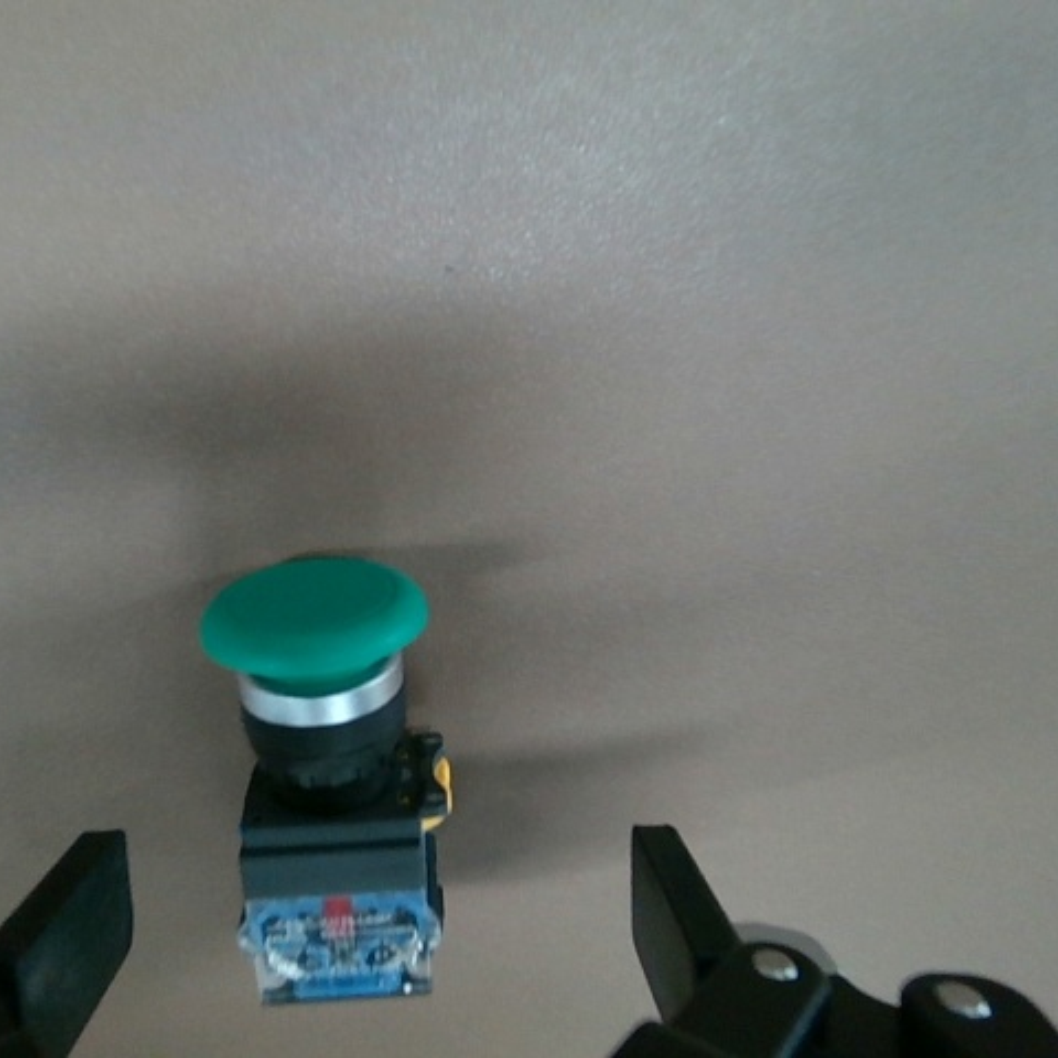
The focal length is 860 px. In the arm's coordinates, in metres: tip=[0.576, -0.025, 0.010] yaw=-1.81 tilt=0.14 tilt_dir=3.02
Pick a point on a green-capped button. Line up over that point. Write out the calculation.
Green-capped button: at (307, 627)
Where the gripper would land: (381, 842)
Offset right in the picture ≈ -0.011 m
Offset up in the picture ≈ 0.048 m
Picture right, in the arm's axes = (cos(yaw), sin(yaw)) = (cos(-1.81), sin(-1.81)) = (-0.237, -0.972)
Picture up, in the arm's axes = (-sin(yaw), cos(yaw)) = (0.972, -0.237)
Move = offset right · picture right + offset up · picture up = -0.011 · (-0.237, -0.972) + 0.048 · (0.972, -0.237) = (0.049, -0.001) m
Target = tip + move = (0.576, -0.025) + (0.049, -0.001) = (0.625, -0.026) m
Length of the move = √(0.049² + (-0.001)²) = 0.049 m
Lined up to begin with (within 0.02 m)? 0.049 ≥ 0.02, so no
